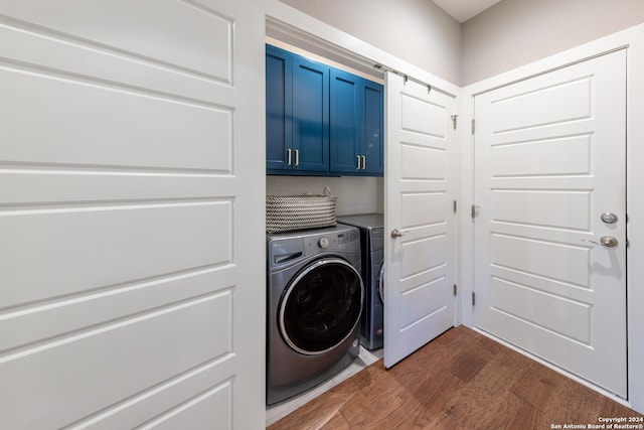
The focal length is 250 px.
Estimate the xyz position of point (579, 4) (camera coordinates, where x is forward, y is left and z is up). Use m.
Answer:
(1.54, -1.61, 1.32)

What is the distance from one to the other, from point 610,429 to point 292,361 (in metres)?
1.69

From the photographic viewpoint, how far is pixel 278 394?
145 cm

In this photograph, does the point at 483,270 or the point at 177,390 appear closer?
the point at 177,390

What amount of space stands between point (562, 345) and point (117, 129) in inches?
108

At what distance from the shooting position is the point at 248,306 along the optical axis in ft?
3.67

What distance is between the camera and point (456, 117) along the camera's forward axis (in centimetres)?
210

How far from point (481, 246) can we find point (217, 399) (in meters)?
2.16

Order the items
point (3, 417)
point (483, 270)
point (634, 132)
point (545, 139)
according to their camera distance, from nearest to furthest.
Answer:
point (3, 417) → point (634, 132) → point (545, 139) → point (483, 270)

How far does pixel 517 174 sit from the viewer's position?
1.85m

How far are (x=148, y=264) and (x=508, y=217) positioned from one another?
2337 mm

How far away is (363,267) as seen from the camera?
6.08 feet

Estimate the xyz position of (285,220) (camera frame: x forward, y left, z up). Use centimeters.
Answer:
(155, 23, -3)

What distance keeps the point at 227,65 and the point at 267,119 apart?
60 centimetres

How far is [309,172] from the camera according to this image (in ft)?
6.09

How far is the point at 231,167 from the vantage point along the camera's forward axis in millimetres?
1049

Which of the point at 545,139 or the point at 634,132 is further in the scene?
the point at 545,139

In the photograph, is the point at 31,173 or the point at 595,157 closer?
the point at 31,173

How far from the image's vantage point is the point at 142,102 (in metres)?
0.85

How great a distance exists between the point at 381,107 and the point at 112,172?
216 cm

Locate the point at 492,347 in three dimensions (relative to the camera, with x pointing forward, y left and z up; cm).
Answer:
(194, -135, -105)

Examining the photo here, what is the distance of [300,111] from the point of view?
5.77 ft

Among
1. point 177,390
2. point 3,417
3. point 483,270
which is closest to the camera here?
point 3,417
